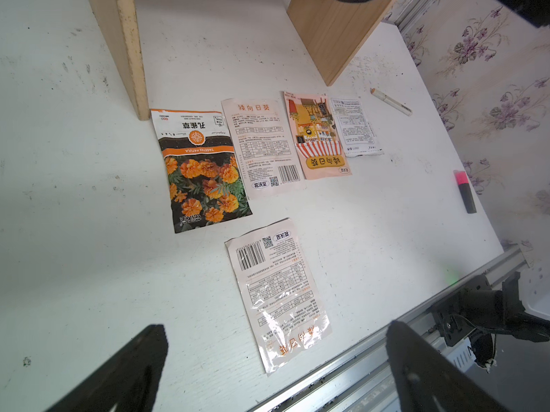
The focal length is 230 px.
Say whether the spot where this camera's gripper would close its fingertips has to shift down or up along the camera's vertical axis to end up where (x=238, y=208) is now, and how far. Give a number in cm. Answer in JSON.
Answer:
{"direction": "up", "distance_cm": 4.6}

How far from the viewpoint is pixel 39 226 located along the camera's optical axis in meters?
0.258

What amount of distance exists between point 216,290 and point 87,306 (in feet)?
0.451

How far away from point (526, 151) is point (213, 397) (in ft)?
2.844

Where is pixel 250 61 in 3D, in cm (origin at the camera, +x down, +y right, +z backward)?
(-26.2, -4.8, -44.5)

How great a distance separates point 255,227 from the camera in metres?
0.356

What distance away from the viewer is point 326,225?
0.405 meters

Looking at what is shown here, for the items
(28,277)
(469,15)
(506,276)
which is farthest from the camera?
(469,15)

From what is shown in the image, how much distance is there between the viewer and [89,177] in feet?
0.948

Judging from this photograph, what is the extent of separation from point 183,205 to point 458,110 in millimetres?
837

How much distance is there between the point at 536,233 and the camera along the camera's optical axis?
60.5cm

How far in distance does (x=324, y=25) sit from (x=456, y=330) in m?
0.619

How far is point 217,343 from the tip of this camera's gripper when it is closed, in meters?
0.237

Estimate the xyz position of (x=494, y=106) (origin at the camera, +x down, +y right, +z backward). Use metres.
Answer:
(-0.260, 0.609, -0.631)

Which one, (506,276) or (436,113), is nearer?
(506,276)

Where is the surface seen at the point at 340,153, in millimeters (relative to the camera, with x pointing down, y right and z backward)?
(-99, 132, -466)

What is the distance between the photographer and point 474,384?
64 mm

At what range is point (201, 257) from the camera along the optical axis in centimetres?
31.4

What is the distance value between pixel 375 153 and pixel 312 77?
0.209 m

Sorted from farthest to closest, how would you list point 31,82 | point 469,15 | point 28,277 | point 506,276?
1. point 469,15
2. point 506,276
3. point 31,82
4. point 28,277

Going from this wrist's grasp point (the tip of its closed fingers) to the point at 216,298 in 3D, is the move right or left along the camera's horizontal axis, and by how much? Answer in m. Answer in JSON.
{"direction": "left", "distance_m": 0.079}

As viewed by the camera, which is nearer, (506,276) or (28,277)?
(28,277)

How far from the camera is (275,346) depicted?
1.042 feet

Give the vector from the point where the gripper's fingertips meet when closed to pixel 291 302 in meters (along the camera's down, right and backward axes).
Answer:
(0.085, 0.023, -0.247)

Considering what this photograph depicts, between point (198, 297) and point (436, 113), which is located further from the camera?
point (436, 113)

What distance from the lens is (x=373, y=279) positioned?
16.21 inches
